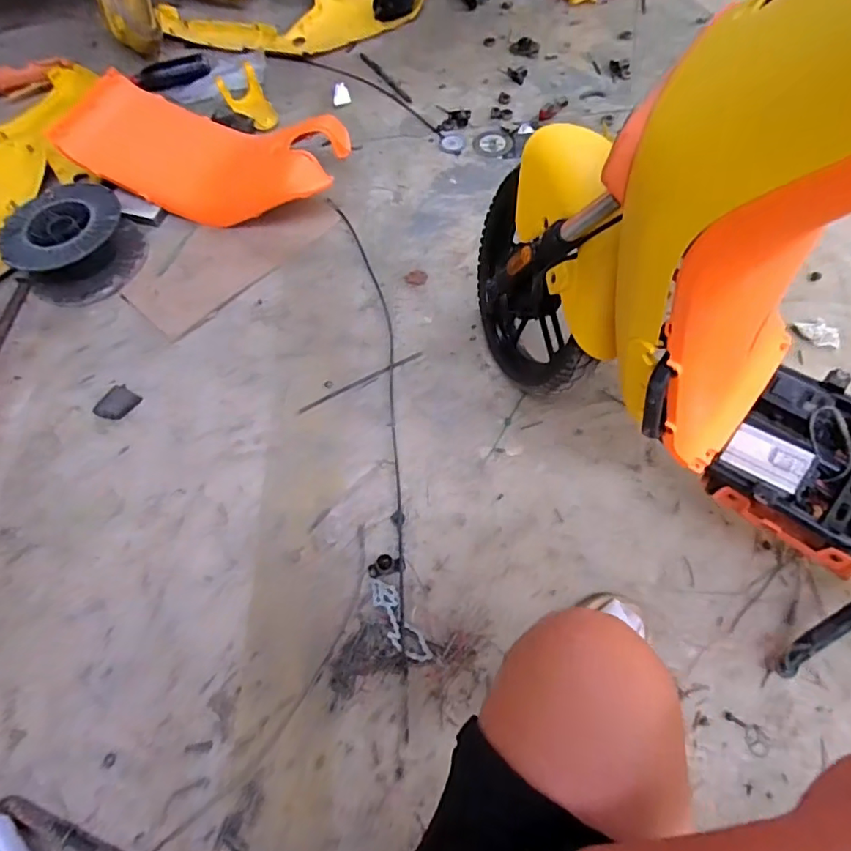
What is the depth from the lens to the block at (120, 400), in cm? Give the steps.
Opposite edges: (129, 389), (101, 418)
Real span across the line of sight: about 8.0 cm
Span in the image = sqrt((129 - 101)^2 + (418 - 389)^2) = 40 px
Focal length: about 530 px
Depth = focal length * real span / span in the image = 530 * 8.0 / 40 = 106.0 cm
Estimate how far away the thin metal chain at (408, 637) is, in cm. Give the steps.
Opposite edges: (371, 577), (419, 663)
Real span across the line of sight: about 15.8 cm
Span in the image = sqrt((419 - 371)^2 + (663 - 577)^2) = 98 px
Depth = focal length * real span / span in the image = 530 * 15.8 / 98 = 85.4 cm
